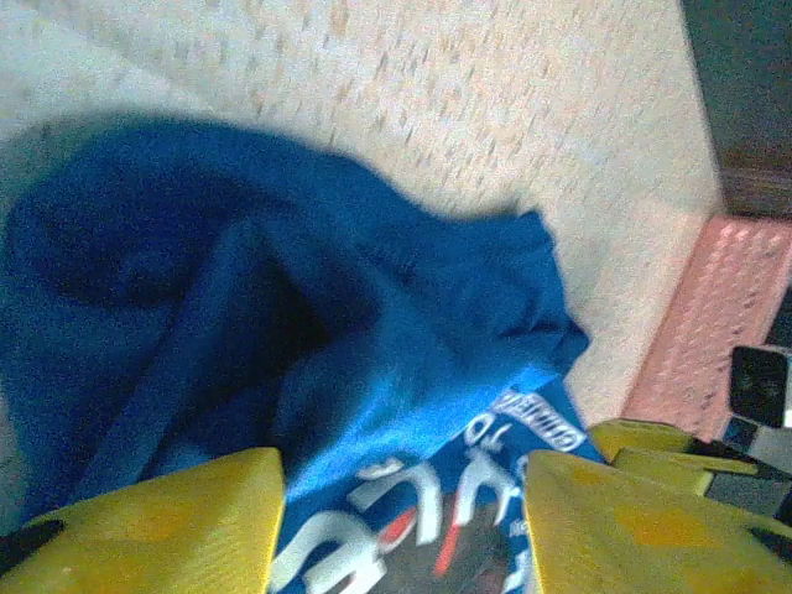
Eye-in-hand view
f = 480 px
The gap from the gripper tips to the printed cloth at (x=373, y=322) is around 3.1 cm.
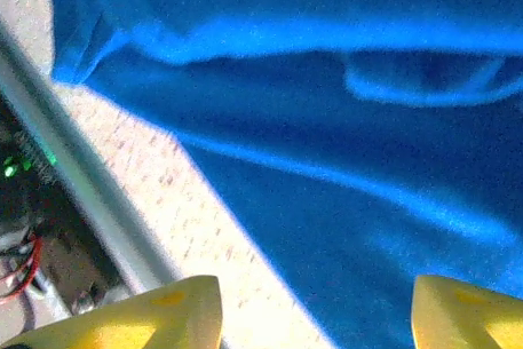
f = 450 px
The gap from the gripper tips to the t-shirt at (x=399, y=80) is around 5.4 cm.
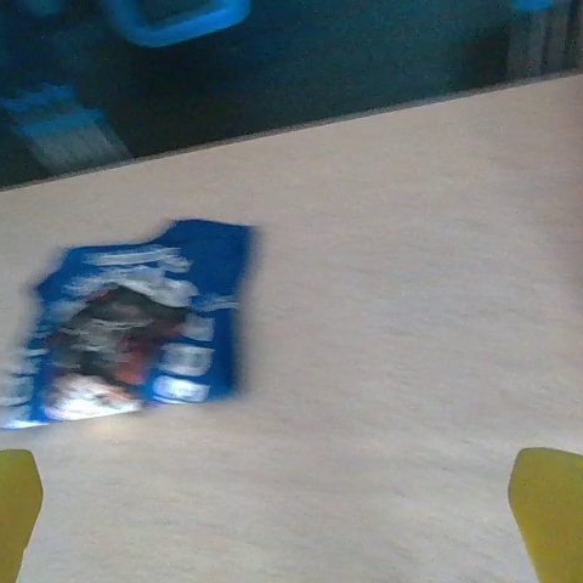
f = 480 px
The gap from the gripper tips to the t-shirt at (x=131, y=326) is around 35.8 cm.
